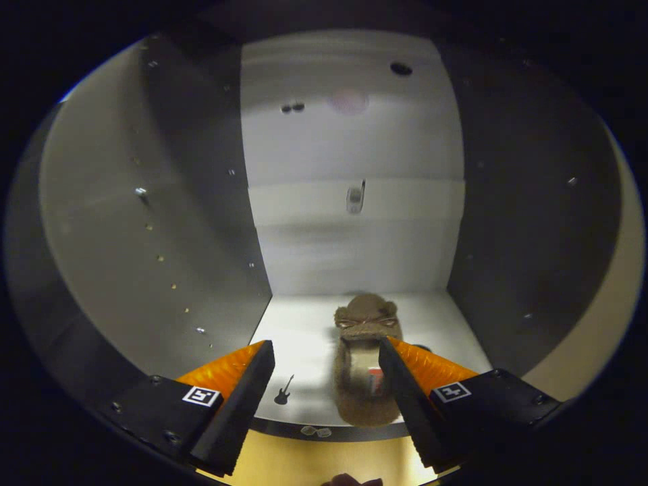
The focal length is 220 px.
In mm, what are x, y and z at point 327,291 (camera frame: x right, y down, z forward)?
(6, 100, 387)

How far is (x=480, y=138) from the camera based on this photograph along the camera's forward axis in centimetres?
19.6

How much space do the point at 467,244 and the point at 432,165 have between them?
14.4 cm

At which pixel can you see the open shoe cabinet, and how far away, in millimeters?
(356, 229), 331 millimeters

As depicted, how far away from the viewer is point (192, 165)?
0.605 ft

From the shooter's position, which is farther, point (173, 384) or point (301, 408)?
point (301, 408)

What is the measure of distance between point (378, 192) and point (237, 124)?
239mm

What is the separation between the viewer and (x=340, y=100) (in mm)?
245

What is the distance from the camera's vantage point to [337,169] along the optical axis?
0.961 ft

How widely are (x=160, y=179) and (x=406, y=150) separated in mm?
294

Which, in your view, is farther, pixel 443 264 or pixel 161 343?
pixel 443 264

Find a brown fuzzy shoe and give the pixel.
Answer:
(364,364)

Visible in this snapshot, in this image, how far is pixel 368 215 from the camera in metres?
0.318

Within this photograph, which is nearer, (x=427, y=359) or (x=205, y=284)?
(x=427, y=359)

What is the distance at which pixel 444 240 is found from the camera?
1.050 ft

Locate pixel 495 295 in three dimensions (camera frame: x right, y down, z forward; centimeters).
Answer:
(21.1, 7.2, 20.5)

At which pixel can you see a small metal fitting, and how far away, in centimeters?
[354,196], 30.8 centimeters

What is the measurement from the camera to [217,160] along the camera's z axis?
0.232 meters

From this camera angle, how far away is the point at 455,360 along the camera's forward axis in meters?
0.205

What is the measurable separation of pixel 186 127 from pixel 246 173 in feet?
0.485
